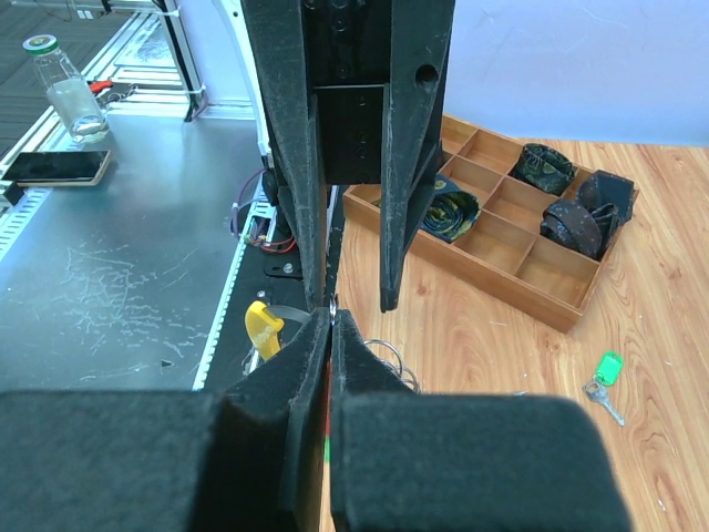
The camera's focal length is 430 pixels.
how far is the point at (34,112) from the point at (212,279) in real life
About 626 mm
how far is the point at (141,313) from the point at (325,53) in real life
About 497 mm
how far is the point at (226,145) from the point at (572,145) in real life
About 612 mm
